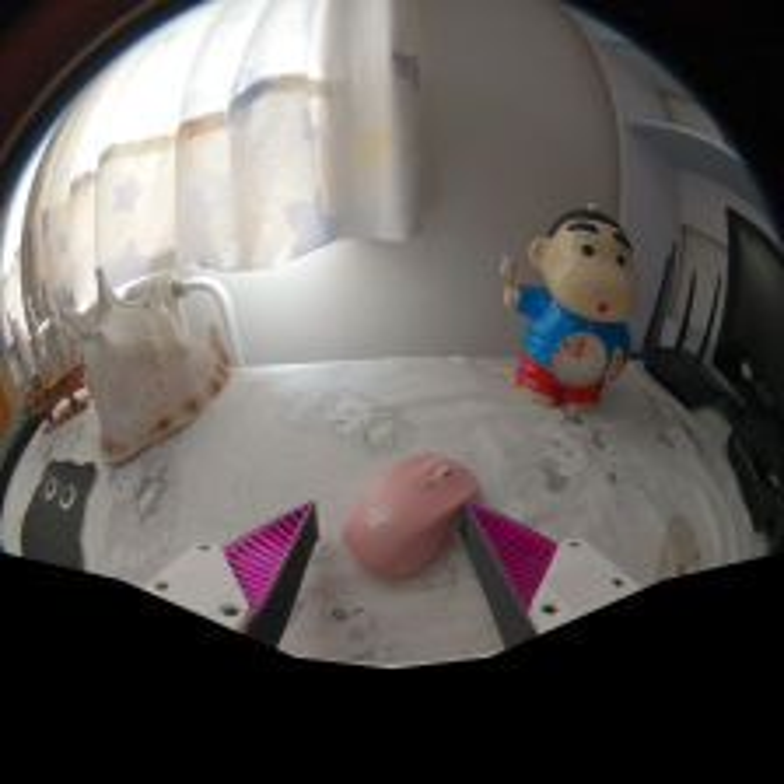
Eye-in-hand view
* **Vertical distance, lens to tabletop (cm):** 20
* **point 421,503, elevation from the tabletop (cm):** 3
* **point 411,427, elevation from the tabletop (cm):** 0
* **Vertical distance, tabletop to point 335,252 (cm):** 9
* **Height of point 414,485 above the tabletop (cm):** 3
